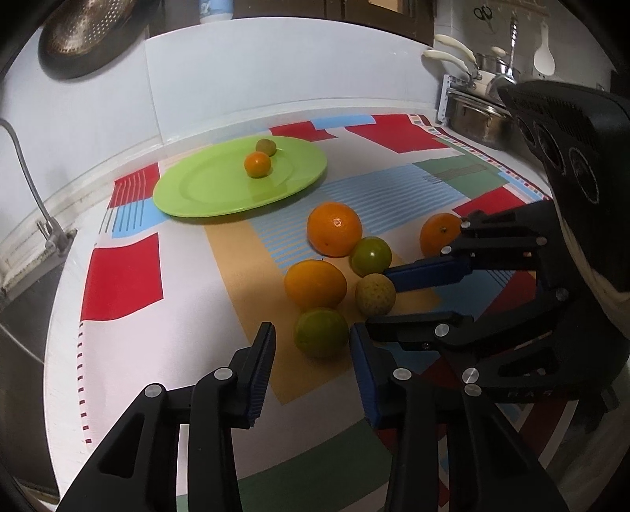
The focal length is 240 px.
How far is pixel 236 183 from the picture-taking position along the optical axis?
25.9 centimetres

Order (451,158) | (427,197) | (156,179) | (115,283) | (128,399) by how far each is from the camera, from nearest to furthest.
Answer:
(128,399), (115,283), (427,197), (156,179), (451,158)

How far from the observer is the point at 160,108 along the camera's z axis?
271mm

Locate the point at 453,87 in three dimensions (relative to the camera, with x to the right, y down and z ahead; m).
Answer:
(0.392, -0.502, 0.447)

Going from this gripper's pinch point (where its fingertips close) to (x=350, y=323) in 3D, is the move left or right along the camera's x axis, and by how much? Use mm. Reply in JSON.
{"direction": "right", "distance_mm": 23}

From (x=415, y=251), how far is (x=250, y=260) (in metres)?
0.133

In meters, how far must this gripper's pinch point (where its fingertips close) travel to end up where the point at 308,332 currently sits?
0.015

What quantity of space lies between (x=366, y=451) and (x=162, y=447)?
9.4 cm

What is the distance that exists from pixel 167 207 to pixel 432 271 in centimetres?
24.0

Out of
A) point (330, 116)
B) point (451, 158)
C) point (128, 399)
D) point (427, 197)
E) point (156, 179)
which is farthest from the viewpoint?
point (330, 116)

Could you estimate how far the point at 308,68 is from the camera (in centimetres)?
34.2

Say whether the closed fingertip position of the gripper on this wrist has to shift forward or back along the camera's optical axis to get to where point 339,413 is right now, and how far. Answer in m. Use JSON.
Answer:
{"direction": "back", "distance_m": 0.023}

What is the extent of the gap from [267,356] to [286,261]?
9.5 cm

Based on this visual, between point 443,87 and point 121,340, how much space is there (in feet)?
2.688

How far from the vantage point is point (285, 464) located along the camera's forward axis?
89 mm

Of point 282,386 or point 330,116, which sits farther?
point 330,116

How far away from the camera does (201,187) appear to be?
0.258 metres

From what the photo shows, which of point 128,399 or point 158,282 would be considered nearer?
point 128,399

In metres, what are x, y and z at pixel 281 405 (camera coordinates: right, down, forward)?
(-0.016, 0.072, 0.111)

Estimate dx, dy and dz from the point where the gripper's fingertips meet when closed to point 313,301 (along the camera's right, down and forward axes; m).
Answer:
(0.001, -0.016, 0.002)

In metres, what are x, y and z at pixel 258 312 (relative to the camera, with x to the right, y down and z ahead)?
(-0.034, 0.029, 0.150)

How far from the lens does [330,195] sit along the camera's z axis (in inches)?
9.54

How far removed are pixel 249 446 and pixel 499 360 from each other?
0.390 feet

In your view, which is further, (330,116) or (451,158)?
(330,116)

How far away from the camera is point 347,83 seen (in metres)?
0.397

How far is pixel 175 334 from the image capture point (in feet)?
0.449

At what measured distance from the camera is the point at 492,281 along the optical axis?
16.2cm
